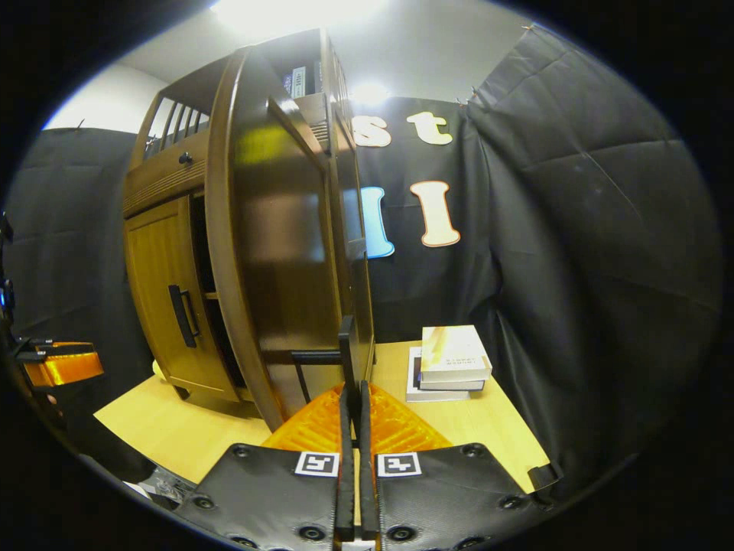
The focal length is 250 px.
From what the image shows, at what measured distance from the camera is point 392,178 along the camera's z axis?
68.9 cm

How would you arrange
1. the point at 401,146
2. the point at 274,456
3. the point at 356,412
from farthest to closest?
the point at 401,146, the point at 356,412, the point at 274,456

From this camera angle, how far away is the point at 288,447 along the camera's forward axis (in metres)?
0.068

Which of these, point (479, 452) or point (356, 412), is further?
point (356, 412)

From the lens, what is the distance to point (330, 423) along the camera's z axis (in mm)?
89

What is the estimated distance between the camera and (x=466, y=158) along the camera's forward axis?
728mm

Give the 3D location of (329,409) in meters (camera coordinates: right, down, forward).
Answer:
(-0.018, 0.074, 0.101)

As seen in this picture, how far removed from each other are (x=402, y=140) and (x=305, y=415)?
33.12 inches

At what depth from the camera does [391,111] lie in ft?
2.191

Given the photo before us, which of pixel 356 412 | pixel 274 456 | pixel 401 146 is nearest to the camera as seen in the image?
pixel 274 456

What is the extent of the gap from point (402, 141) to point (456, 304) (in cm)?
64.2

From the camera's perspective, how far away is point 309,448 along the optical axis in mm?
68

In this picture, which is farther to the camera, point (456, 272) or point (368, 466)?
point (456, 272)

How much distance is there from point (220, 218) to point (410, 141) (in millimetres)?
792

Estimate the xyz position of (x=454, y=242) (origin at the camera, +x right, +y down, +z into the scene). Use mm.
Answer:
(285, -123, 754)

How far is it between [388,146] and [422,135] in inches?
6.03

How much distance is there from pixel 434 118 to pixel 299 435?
1.015m

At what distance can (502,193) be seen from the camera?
722 millimetres

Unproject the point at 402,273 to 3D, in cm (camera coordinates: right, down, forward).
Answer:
(10.6, -0.7, 71.8)

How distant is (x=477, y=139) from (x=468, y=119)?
0.125m

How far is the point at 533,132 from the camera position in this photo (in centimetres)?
58.3

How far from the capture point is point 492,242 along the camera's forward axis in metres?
0.770

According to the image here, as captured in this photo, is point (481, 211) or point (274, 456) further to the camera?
point (481, 211)
